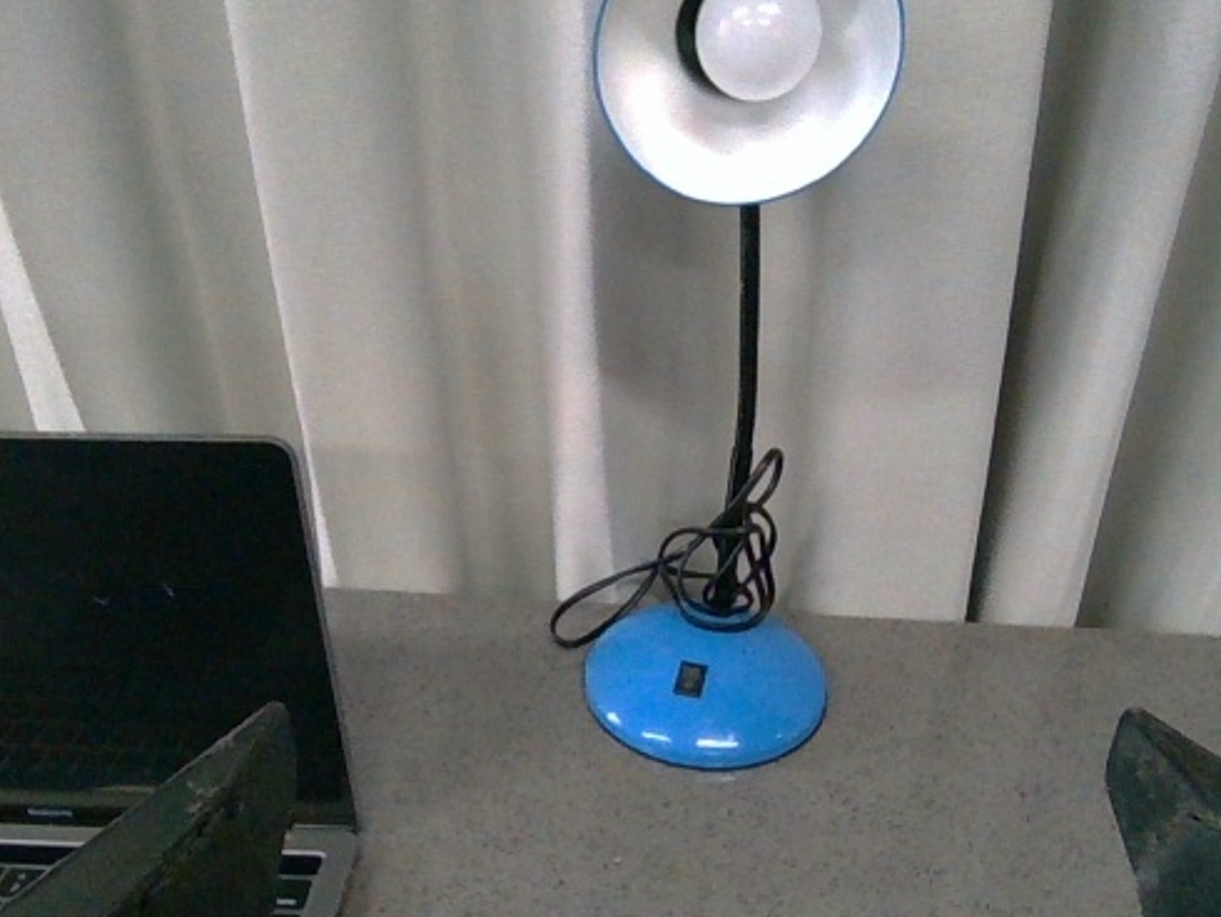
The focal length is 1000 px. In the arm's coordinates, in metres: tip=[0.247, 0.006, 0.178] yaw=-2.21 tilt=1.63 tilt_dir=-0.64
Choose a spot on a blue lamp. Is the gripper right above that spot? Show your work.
Blue lamp: pixel (706, 691)
Where the gripper would land: below the image
Error right in the image: about 0.044 m
Error up in the image: about 0.355 m
Image right, in the arm's axes = (cos(yaw), sin(yaw)) = (cos(-2.21), sin(-2.21)) = (-0.597, -0.803)
Image up, in the arm's axes = (-sin(yaw), cos(yaw)) = (0.803, -0.597)
Move = error right * image right + error up * image up = 0.044 * (-0.597, -0.803) + 0.355 * (0.803, -0.597) = (0.259, -0.247) m
Goal = tip + move = (0.247, 0.006) + (0.259, -0.247) = (0.506, -0.241) m
Length of the move = sqrt(0.259^2 + (-0.247)^2) = 0.358 m
Lined up (within 0.02 m)? 0.358 >= 0.02, so no
